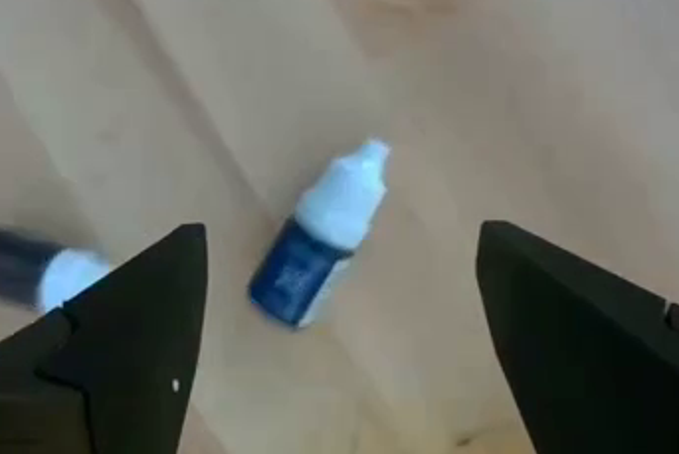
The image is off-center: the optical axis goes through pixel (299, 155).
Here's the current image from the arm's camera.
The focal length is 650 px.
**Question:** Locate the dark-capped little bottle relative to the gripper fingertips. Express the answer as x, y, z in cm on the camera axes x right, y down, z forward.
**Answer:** [-8.0, 1.3, 6.0]

